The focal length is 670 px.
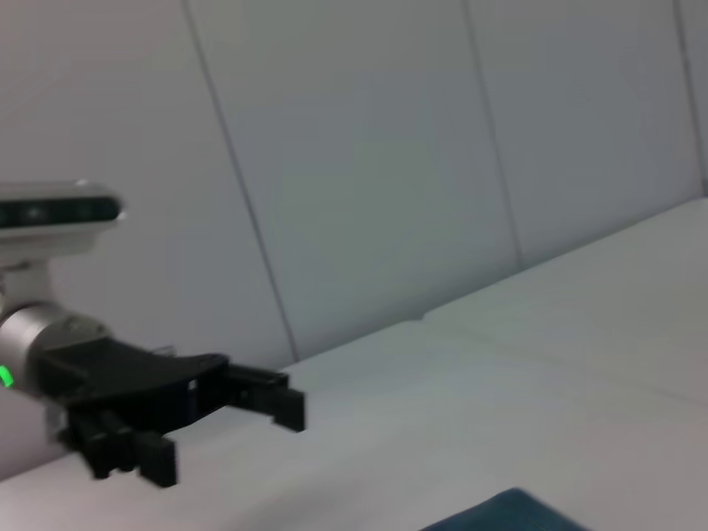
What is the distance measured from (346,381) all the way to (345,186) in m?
0.288

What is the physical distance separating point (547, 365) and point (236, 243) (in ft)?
1.417

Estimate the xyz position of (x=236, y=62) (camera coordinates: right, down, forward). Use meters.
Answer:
(-0.158, -0.262, 0.859)

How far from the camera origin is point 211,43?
0.846 metres

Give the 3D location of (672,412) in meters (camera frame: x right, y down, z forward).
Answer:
(0.242, 0.112, 0.526)

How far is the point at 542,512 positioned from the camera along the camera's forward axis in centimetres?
44.4

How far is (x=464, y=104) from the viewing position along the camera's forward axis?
981mm

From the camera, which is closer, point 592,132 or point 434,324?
point 434,324

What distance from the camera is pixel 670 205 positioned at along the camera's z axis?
113.4 centimetres

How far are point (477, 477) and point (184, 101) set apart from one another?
0.583m

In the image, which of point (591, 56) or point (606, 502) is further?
point (591, 56)

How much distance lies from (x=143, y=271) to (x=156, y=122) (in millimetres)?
187

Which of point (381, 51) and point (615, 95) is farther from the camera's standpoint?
point (615, 95)

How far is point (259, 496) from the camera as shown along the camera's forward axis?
576 millimetres

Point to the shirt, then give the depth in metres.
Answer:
(510,516), 0.449 metres

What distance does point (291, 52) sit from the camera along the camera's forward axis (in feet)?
2.896

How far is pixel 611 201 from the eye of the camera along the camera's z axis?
109.6 cm

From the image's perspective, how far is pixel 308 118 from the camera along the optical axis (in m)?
0.901
